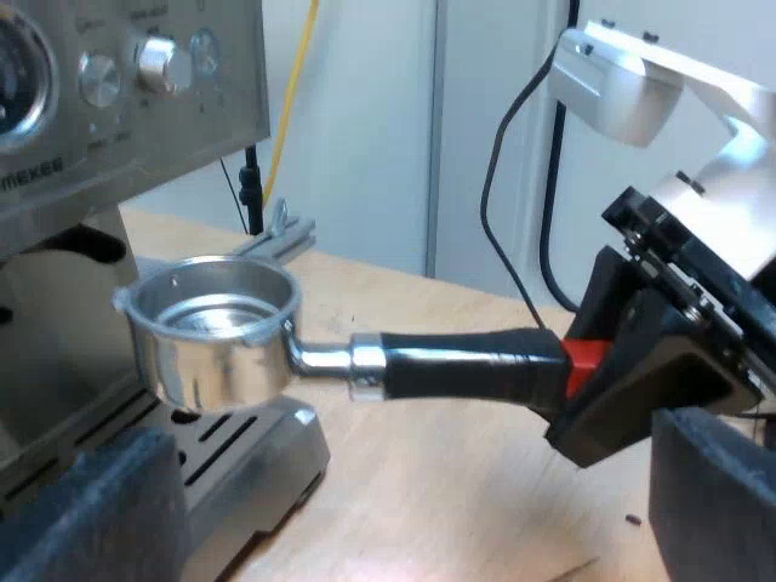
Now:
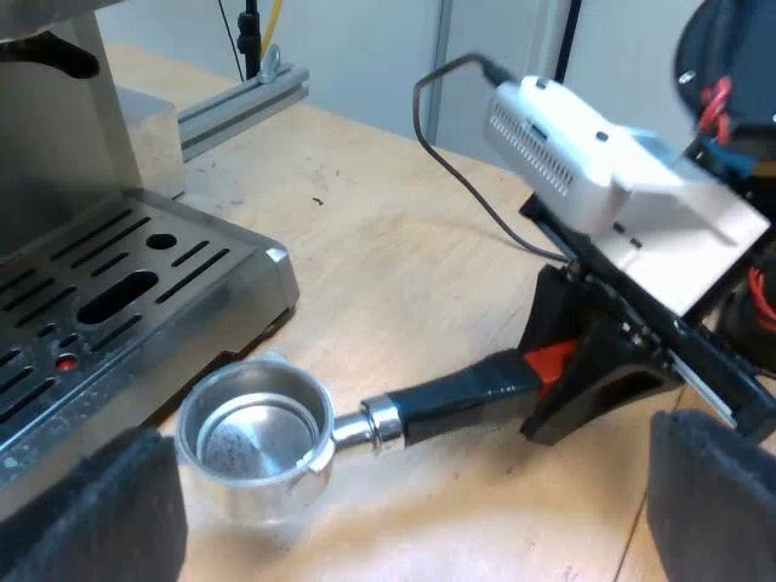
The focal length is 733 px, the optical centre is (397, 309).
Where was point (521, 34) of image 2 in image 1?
[511, 163]
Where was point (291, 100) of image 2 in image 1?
[300, 249]
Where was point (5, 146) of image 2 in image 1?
[25, 335]
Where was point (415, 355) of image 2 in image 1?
[459, 511]
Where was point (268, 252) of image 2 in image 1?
[297, 415]
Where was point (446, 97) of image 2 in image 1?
[444, 226]
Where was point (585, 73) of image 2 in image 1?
[576, 193]
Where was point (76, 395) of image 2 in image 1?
out of view
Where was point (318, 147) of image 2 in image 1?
[331, 293]
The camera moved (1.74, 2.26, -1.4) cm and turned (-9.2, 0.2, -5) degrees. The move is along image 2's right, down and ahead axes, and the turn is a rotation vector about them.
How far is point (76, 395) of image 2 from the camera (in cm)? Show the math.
Match in image 1: out of view, so can't triangulate
Depth ≈ 36.4 cm
